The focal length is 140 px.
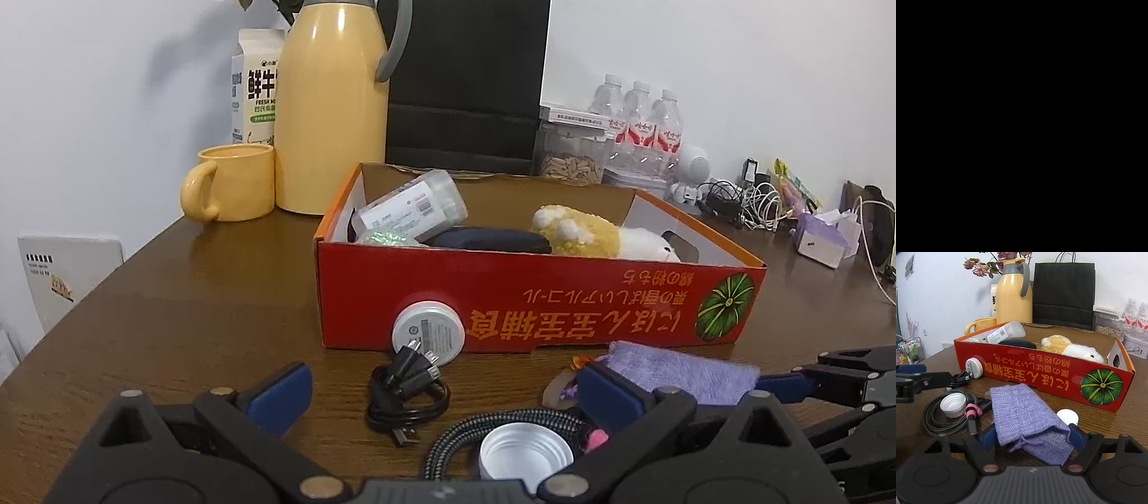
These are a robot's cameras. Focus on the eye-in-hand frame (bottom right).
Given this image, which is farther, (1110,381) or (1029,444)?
(1110,381)

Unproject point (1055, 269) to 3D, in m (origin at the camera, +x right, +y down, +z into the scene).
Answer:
(0.122, -0.437, 0.445)

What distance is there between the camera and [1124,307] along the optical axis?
452 mm

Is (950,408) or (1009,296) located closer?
(950,408)

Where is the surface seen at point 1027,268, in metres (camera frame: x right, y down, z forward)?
(0.007, -0.353, 0.365)

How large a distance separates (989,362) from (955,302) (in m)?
0.98

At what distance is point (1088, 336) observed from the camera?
34.6 centimetres

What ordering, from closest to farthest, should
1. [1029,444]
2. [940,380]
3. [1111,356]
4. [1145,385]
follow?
[1029,444]
[940,380]
[1145,385]
[1111,356]

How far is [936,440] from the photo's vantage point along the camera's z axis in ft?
0.24

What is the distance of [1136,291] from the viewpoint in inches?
14.96

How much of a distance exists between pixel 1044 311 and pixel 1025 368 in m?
0.43

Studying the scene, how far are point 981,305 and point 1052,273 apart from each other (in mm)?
520

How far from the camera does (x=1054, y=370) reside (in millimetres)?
195

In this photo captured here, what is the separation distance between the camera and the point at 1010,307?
18.07 inches

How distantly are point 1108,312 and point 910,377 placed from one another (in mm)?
531

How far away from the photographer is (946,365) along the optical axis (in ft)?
1.14

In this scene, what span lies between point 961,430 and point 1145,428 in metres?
0.26

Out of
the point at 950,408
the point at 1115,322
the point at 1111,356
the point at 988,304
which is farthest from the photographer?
the point at 988,304

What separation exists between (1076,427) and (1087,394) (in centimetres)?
9.0

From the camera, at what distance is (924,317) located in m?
1.20

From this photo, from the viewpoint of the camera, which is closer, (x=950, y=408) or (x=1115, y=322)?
(x=950, y=408)

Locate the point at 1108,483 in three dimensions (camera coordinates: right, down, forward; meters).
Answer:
(0.032, 0.039, 0.036)

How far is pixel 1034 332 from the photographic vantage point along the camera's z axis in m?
0.42
